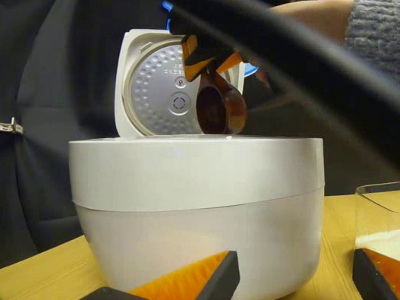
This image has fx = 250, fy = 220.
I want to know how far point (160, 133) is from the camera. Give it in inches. 17.1 inches
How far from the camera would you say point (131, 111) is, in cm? 42.0 centimetres
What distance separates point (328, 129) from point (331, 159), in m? 0.101 metres
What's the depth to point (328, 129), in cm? 56.9 centimetres
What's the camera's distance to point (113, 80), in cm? 66.8 centimetres
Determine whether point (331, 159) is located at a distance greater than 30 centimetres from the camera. yep
